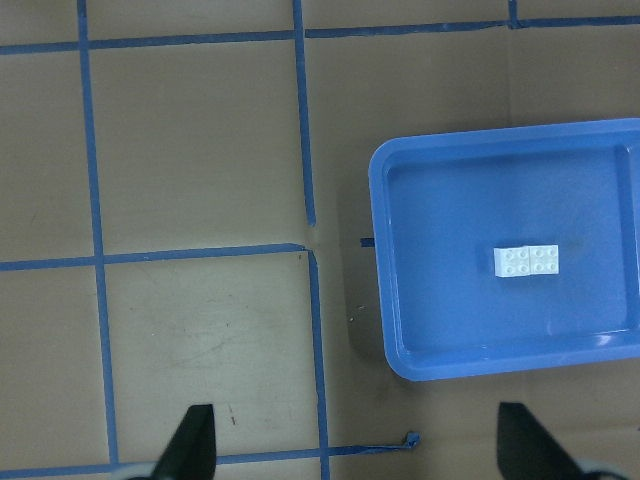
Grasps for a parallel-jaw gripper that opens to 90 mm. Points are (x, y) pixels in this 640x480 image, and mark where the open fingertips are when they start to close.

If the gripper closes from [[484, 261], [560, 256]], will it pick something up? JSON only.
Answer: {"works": true}

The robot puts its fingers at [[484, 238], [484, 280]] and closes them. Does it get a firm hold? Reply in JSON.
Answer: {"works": false, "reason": "misses"}

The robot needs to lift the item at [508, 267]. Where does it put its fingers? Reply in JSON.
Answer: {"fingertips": [[521, 237], [524, 282]]}

